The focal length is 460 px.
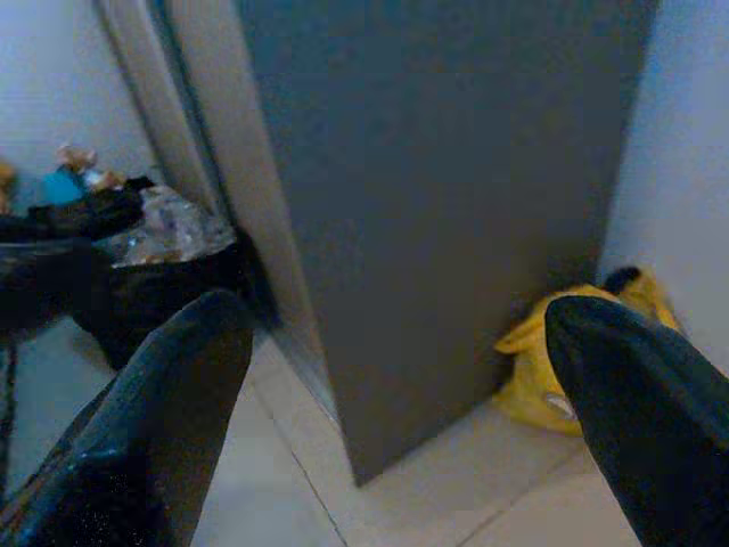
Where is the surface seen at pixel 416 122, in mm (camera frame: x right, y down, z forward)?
(61, -169, 538)

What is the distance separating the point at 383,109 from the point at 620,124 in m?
0.483

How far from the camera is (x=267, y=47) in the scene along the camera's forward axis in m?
0.419

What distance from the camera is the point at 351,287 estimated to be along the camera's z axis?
601 millimetres

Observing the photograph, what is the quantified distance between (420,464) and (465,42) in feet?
2.302

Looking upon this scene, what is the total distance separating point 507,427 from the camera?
888 millimetres

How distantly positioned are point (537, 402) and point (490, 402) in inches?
5.21

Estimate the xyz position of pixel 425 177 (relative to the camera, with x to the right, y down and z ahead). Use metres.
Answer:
(0.077, -0.114, 0.582)

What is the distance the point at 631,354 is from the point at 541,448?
34.73 inches

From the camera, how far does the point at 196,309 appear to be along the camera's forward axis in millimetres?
96

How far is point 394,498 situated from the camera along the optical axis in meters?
0.817

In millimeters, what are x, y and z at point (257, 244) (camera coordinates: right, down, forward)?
(-232, -52, 1017)

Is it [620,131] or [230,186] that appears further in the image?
[230,186]

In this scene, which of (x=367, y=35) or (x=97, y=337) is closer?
(x=367, y=35)

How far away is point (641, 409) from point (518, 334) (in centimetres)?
79.9

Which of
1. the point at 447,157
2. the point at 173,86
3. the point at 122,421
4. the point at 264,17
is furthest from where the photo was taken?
the point at 173,86

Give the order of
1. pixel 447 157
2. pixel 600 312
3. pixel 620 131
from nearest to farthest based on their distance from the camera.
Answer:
pixel 600 312
pixel 447 157
pixel 620 131

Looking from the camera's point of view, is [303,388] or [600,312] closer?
[600,312]

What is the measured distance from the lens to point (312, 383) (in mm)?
1025

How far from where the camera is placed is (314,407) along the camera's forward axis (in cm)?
98.5

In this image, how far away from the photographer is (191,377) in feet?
0.235

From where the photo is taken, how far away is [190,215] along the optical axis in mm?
1005

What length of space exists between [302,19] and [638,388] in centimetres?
43.9
